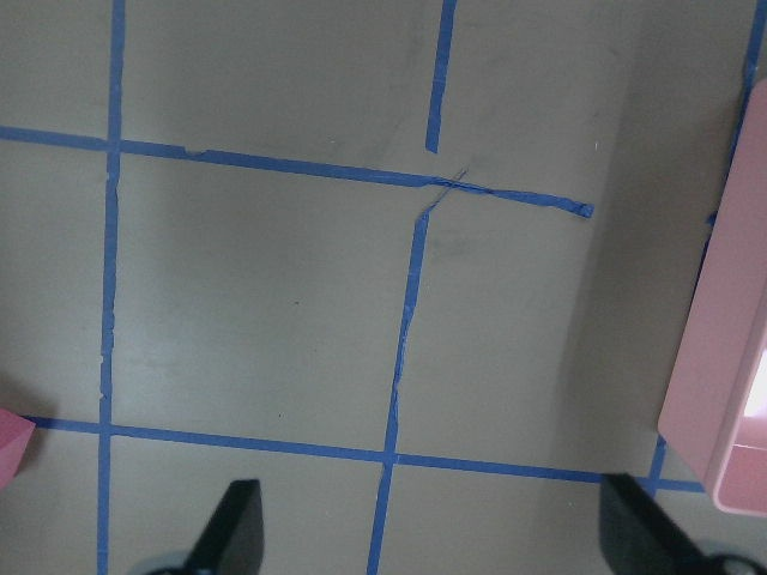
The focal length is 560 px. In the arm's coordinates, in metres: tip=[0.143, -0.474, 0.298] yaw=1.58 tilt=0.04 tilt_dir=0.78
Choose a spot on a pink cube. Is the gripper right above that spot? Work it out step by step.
Pink cube: at (14, 428)
Going straight down, the gripper lands at: (393, 312)
Offset right in the picture ≈ -0.308 m
Offset up in the picture ≈ -0.085 m
Picture right, in the arm's axes = (cos(yaw), sin(yaw)) = (cos(1.58), sin(1.58)) = (-0.009, 1.000)
Picture up, in the arm's axes = (-sin(yaw), cos(yaw)) = (-1.000, -0.009)
Move = offset right × picture right + offset up × picture up = -0.308 × (-0.009, 1.000) + (-0.085) × (-1.000, -0.009) = (0.088, -0.307) m
New position = tip + move = (0.143, -0.474) + (0.088, -0.307) = (0.231, -0.781) m
Length of the move = √(0.088² + (-0.307)²) = 0.319 m
Lined up (within 0.02 m)? 0.319 ≥ 0.02, so no
